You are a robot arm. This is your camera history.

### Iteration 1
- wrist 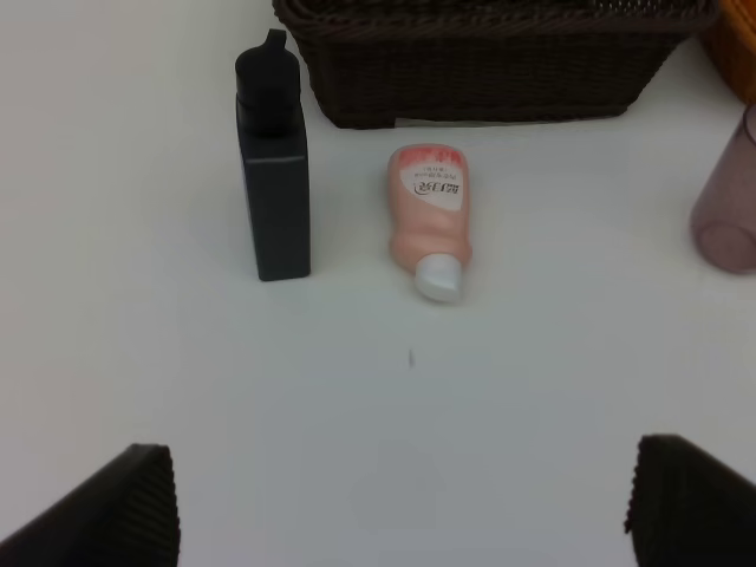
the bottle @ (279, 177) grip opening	3.4 cm

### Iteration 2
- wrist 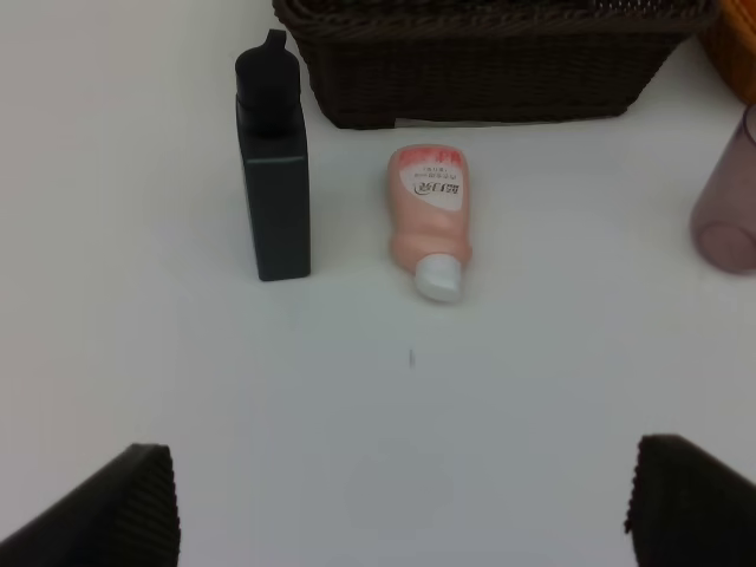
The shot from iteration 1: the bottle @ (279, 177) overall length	14.1 cm
